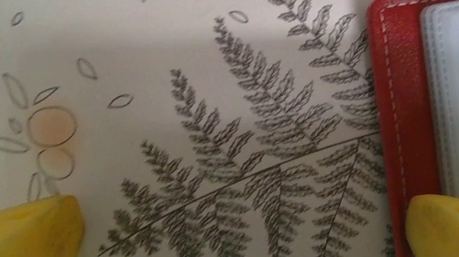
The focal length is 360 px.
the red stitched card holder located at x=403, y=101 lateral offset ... 3.9 centimeters to the right
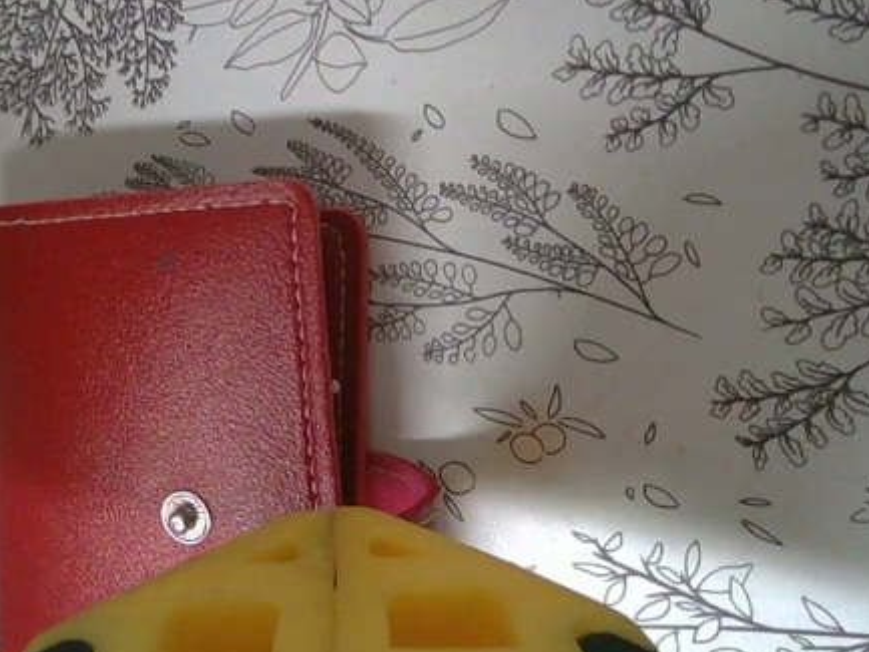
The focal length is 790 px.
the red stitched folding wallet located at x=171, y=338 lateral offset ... 2.4 centimeters to the left
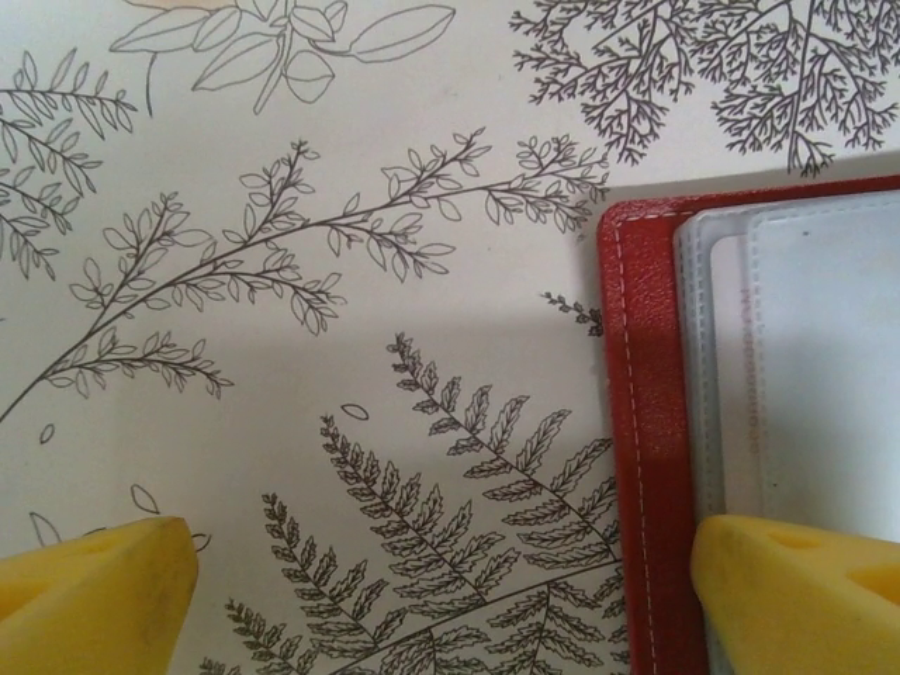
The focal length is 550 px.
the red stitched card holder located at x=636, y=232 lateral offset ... 3.0 centimeters to the right
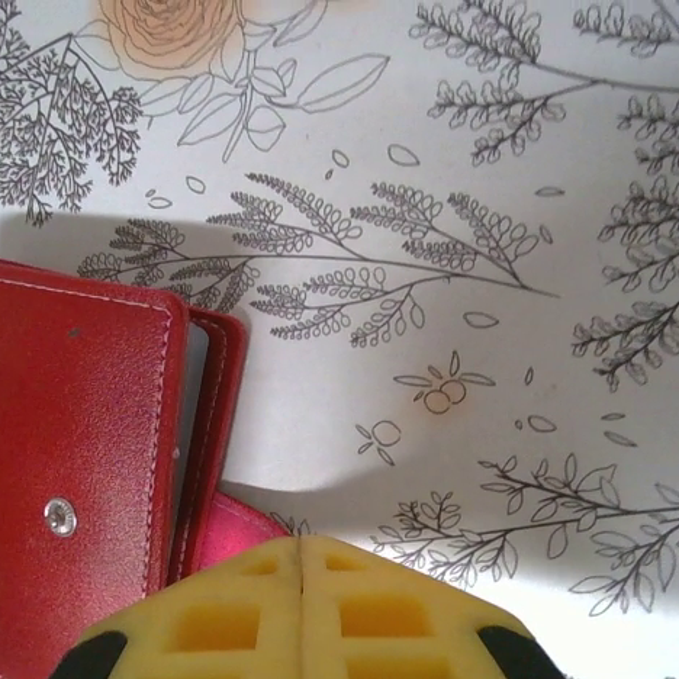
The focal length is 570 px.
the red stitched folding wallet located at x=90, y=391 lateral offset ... 4.2 centimeters to the left
